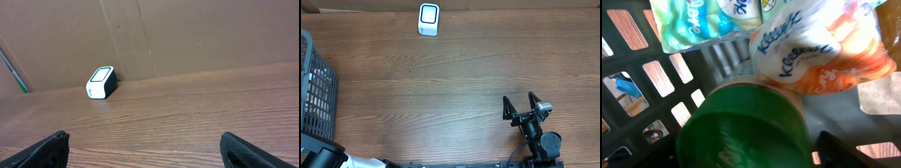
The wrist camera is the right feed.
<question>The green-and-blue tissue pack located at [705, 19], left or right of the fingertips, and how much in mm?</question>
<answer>left 30 mm</answer>
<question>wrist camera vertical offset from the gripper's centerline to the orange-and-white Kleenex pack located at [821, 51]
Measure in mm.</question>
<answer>up 57 mm</answer>
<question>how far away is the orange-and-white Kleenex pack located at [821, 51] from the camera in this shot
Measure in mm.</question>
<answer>64 mm</answer>
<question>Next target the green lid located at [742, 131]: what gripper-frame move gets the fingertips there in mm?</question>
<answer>left 3 mm / up 26 mm / back 22 mm</answer>
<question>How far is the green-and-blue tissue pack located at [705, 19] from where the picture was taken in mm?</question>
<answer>99 mm</answer>
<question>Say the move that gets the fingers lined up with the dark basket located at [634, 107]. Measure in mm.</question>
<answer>left 70 mm / up 20 mm</answer>
